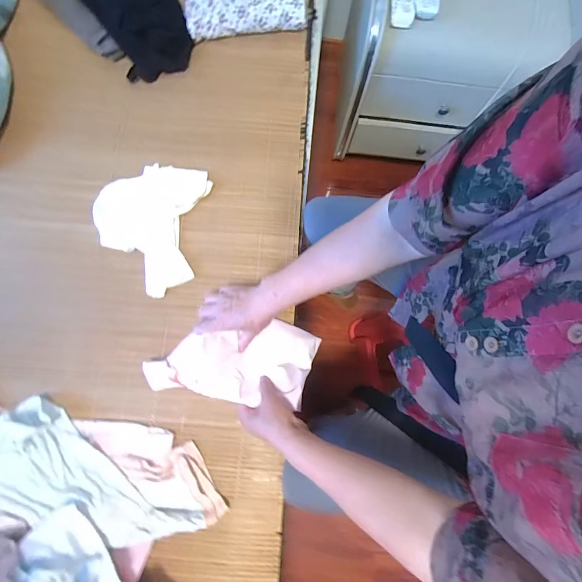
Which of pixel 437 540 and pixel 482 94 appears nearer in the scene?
pixel 437 540

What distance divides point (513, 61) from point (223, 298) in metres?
0.84

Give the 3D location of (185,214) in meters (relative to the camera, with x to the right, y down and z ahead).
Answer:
(-0.198, -0.144, 0.633)

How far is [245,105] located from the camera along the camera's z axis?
694 millimetres

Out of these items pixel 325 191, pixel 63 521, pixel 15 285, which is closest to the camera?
pixel 63 521

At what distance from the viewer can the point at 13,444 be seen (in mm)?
502

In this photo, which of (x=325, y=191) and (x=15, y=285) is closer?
(x=15, y=285)

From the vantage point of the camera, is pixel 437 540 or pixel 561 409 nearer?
pixel 561 409

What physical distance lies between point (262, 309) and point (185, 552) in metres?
0.39

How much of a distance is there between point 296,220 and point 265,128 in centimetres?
21.0

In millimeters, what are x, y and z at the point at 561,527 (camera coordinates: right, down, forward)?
(150, 131, 188)

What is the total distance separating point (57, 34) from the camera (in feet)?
2.33

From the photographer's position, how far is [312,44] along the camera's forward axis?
0.77 m

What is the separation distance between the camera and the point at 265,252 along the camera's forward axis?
622 mm

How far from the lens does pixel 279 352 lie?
0.57 m

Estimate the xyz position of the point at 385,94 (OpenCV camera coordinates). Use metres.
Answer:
(0.234, -0.489, 0.839)

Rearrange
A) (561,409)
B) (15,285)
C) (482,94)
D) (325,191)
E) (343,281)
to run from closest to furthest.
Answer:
(561,409) < (343,281) < (15,285) < (482,94) < (325,191)

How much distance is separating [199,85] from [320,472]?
73.4 centimetres

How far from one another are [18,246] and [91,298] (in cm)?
16.6

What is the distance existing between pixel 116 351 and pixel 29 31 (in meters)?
0.70

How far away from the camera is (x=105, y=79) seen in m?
0.69

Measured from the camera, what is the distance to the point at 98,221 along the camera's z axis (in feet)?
2.04

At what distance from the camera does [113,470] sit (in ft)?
1.69
